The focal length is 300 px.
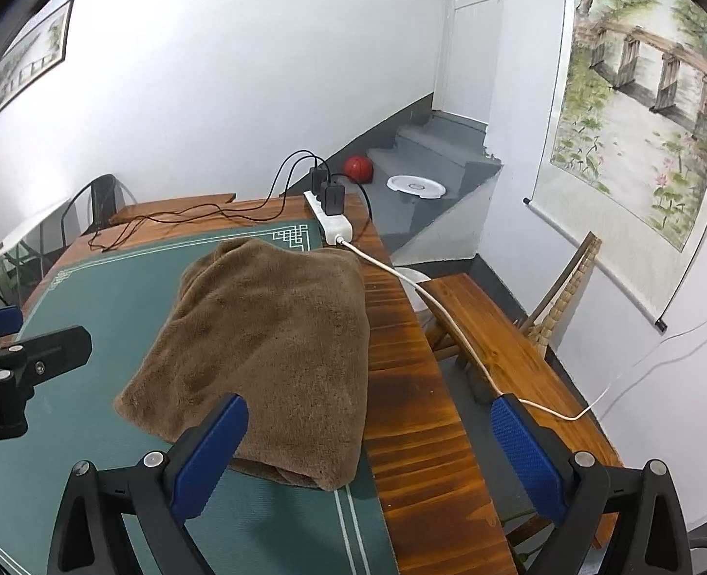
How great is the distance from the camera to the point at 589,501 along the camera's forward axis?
0.041 metres

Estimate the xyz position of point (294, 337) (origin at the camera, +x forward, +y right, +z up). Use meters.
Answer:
(0.267, -0.054, -0.045)

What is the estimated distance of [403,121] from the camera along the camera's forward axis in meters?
1.899

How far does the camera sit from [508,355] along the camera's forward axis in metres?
0.747

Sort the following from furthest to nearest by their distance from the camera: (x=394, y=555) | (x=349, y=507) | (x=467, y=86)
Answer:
1. (x=467, y=86)
2. (x=349, y=507)
3. (x=394, y=555)

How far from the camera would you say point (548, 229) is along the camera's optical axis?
993 mm

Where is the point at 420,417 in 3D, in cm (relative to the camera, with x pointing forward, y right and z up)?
(30.1, 7.2, -14.1)

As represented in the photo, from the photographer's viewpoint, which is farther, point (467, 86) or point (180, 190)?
point (180, 190)

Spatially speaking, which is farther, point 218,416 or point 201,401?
point 201,401

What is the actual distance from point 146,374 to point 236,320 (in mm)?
105

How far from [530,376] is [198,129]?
220.9 centimetres

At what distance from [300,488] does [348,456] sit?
0.072 meters

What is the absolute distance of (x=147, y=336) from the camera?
0.377 metres

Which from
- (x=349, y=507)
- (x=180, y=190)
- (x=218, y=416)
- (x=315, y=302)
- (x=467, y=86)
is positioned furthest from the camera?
(x=180, y=190)

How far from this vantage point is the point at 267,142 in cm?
180.7

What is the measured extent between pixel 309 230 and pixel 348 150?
1594 millimetres

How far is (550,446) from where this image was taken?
6.7cm

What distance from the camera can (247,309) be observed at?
28.1cm

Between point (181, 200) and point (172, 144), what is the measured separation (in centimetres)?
43.0

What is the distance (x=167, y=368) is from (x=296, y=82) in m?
1.972

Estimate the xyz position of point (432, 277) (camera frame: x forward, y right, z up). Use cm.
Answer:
(160.8, 43.2, 6.0)

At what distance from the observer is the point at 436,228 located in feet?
4.691

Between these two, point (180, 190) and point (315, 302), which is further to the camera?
point (180, 190)
